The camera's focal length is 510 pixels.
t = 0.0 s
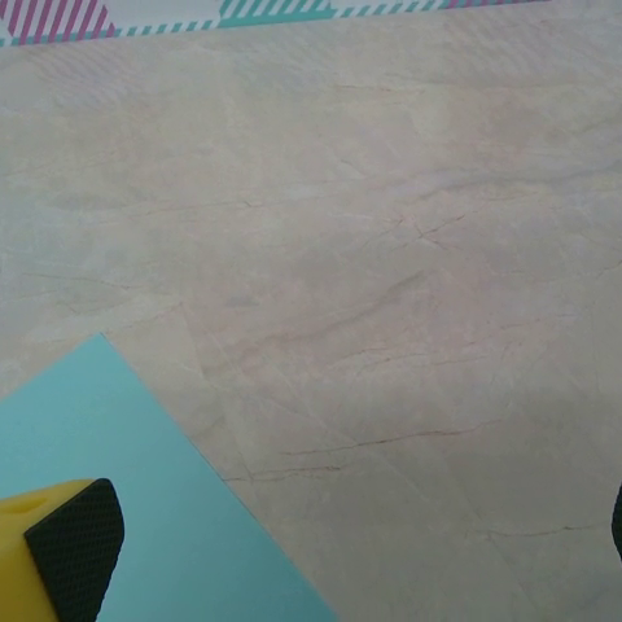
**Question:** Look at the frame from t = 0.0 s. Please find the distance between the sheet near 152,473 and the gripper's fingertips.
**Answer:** The gap is 10.7 centimeters.

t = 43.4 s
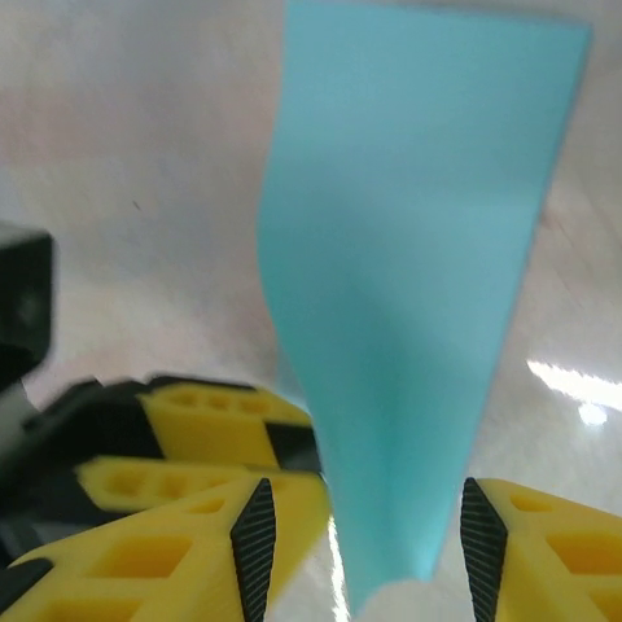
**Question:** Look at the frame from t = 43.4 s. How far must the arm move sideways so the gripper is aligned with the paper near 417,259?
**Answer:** I'd say 1.6 centimeters right.

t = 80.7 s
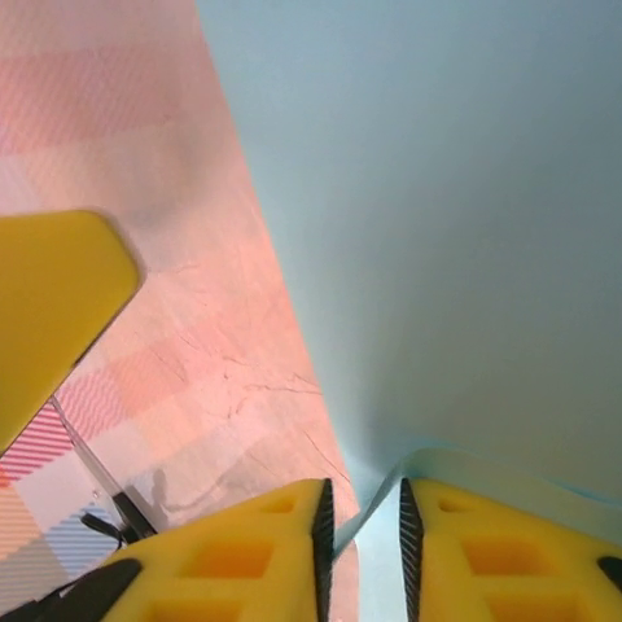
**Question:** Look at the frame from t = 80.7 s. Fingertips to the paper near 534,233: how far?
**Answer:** approx 6.0 centimeters

